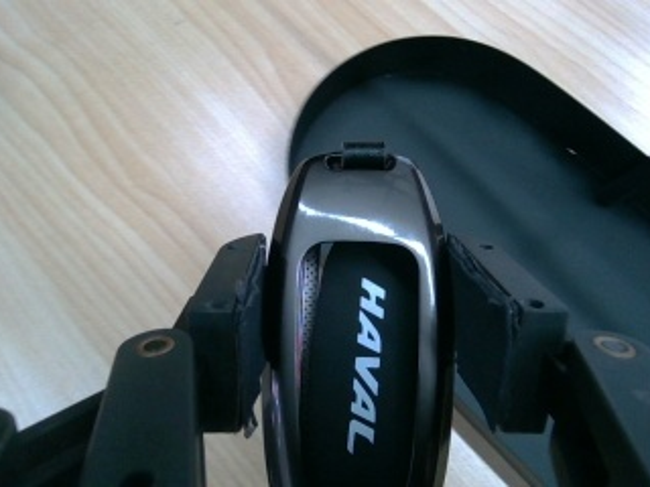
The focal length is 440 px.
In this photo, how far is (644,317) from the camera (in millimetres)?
227

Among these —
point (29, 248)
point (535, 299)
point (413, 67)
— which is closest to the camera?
point (535, 299)

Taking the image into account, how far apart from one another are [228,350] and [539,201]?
8.80 inches

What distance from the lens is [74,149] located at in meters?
0.253

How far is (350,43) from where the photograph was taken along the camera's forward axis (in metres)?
0.276

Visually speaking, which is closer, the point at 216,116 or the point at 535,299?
the point at 535,299

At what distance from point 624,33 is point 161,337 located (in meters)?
0.338

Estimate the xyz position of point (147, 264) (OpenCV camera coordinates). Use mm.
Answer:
(-95, 11, 234)

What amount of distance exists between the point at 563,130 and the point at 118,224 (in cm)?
25.1

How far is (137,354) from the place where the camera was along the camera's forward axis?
64mm

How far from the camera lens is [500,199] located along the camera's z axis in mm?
245

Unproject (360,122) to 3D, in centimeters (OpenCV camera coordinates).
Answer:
(2.1, -7.0, 25.7)

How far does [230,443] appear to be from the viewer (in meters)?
0.209

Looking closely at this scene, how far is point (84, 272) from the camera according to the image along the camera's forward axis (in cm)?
23.2

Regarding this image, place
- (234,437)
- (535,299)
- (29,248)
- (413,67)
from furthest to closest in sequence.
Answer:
(413,67), (29,248), (234,437), (535,299)

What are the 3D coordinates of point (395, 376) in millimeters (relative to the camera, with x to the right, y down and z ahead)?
(13, 25, 83)

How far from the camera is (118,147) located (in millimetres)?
254

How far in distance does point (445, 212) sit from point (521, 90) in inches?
3.19

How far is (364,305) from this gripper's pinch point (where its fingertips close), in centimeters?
2.8

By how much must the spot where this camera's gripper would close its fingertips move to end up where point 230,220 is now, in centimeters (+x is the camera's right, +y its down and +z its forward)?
(-5.9, -1.9, 12.9)

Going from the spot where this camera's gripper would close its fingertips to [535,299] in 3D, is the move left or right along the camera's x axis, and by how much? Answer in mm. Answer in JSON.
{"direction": "right", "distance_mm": 26}

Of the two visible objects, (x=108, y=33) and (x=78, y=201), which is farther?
(x=108, y=33)

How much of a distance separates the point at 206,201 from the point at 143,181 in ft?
0.127

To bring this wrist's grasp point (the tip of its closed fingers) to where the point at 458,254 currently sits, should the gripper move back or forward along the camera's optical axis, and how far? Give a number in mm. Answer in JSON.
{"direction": "back", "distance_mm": 23}

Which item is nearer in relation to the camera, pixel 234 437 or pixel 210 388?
pixel 210 388

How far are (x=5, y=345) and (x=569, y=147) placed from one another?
322 mm

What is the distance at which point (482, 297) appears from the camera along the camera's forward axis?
7.8 centimetres
